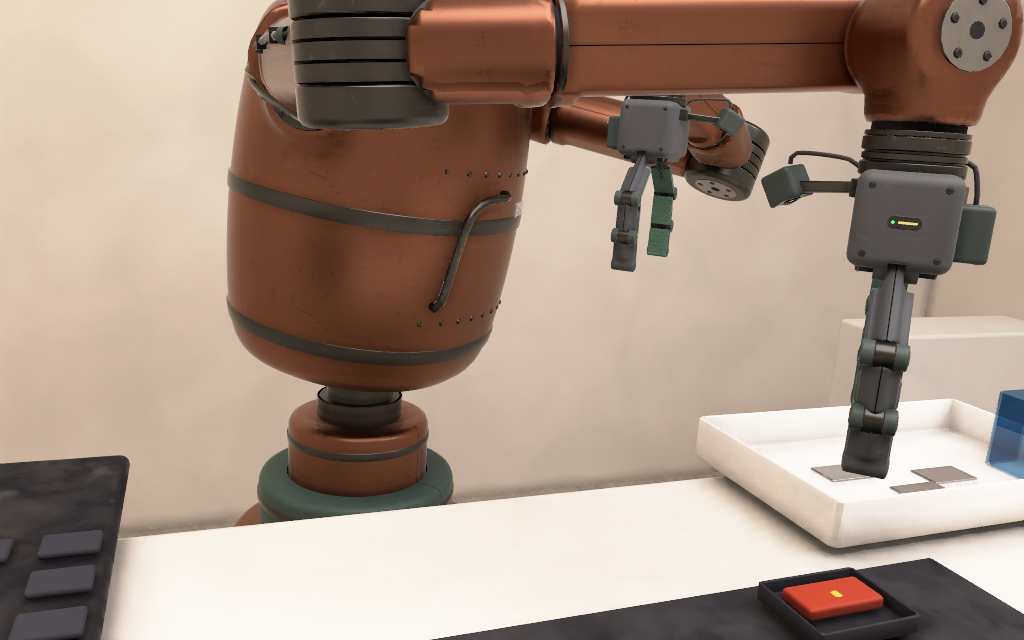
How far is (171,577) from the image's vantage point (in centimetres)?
61.8

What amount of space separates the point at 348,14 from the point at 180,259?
1708mm

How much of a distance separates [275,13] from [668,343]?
2018 millimetres

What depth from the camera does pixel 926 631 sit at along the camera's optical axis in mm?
597

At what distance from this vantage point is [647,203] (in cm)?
247.7

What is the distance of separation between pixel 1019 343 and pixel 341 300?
172.8 centimetres

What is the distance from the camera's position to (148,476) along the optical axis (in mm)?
2138

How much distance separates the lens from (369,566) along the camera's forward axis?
0.652 metres

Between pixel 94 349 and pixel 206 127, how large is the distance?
61.1 centimetres

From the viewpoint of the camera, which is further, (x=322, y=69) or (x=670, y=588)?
(x=670, y=588)

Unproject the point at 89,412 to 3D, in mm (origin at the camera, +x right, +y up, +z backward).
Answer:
(-1055, -231, -2051)

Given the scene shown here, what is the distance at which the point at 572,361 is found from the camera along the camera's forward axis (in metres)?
2.511

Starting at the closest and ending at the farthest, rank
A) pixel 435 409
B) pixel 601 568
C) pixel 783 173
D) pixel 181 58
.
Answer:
pixel 783 173 < pixel 601 568 < pixel 181 58 < pixel 435 409

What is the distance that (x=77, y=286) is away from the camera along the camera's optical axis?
1.975m

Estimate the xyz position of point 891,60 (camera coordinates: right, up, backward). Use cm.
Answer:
(23.0, 15.8, -49.9)

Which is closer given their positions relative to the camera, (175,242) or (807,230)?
(175,242)

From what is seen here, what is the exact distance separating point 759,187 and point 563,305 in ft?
2.465

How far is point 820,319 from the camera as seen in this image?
9.259 ft

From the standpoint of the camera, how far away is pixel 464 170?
0.997m

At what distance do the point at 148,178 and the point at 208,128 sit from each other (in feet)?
0.612

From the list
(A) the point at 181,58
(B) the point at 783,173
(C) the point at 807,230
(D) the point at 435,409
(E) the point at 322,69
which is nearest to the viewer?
(E) the point at 322,69

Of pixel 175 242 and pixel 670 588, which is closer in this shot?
pixel 670 588

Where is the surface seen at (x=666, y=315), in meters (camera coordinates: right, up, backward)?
(0.488, 0.014, -2.594)
